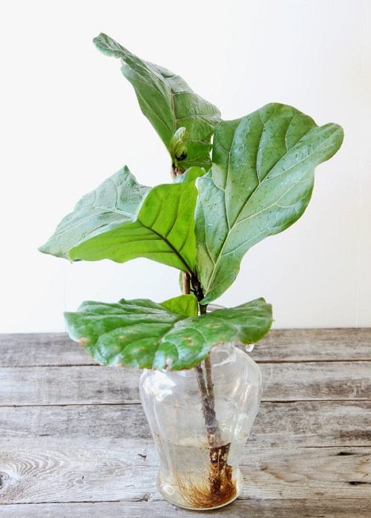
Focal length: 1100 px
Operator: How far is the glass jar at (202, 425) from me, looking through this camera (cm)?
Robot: 133.6 centimetres.
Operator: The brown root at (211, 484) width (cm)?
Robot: 7.3 centimetres.
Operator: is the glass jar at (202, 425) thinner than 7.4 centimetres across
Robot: No.
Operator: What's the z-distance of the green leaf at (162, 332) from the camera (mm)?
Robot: 1141 millimetres.
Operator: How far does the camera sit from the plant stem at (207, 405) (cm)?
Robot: 130.1 centimetres.
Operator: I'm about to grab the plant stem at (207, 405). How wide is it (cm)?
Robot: 1.1 centimetres.
